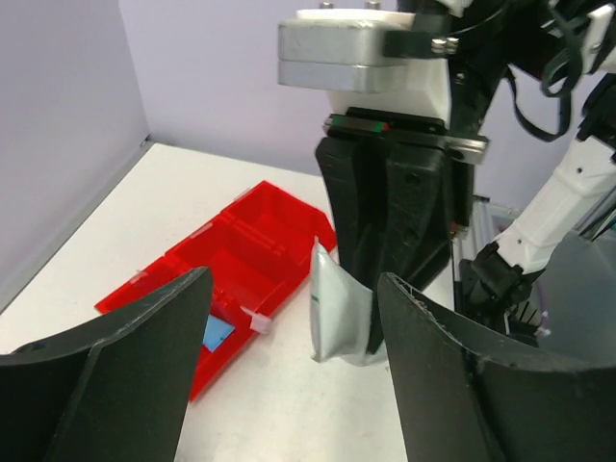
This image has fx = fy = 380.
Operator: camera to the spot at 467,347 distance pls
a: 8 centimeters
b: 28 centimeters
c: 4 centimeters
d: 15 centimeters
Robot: a
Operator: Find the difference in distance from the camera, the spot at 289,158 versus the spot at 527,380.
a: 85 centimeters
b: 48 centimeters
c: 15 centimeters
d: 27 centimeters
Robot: a
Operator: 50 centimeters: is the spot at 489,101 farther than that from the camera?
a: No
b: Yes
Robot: a
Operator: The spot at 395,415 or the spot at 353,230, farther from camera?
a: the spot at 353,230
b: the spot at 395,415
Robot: b
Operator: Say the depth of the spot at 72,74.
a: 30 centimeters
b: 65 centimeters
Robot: b
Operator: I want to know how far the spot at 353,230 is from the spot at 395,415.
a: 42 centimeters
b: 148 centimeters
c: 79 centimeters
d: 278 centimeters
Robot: a
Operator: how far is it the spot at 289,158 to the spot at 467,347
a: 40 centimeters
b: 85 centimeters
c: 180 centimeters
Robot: b
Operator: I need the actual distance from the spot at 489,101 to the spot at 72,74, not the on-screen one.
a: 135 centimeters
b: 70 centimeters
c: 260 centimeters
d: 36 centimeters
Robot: b
